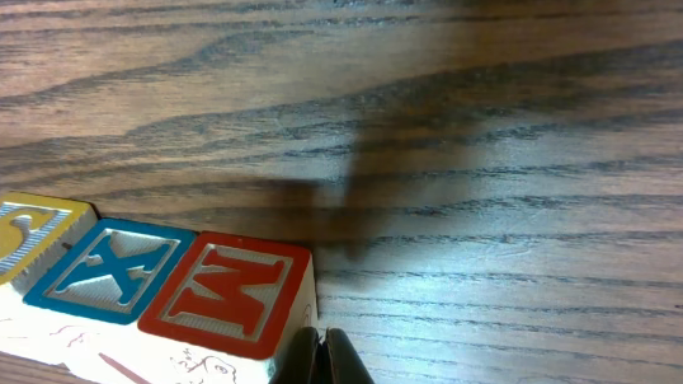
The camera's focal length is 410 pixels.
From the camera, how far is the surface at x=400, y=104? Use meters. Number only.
0.072
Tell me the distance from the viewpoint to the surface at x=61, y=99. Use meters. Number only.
0.087
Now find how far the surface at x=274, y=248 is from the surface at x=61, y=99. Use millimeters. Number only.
57
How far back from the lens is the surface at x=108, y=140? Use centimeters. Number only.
9.1
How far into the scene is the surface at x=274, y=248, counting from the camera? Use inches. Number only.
3.8
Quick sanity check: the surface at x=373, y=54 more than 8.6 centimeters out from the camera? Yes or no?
No.
